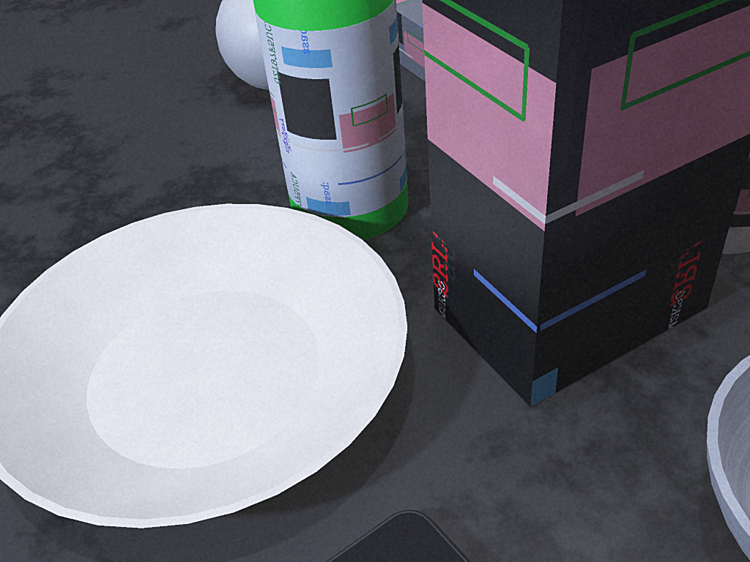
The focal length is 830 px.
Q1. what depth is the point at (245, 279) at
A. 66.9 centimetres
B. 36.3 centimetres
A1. B

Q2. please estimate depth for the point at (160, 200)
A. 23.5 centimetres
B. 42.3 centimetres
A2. B

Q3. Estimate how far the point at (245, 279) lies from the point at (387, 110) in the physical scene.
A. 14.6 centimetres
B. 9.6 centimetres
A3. B

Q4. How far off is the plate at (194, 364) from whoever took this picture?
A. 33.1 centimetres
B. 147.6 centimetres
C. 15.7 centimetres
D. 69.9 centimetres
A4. A

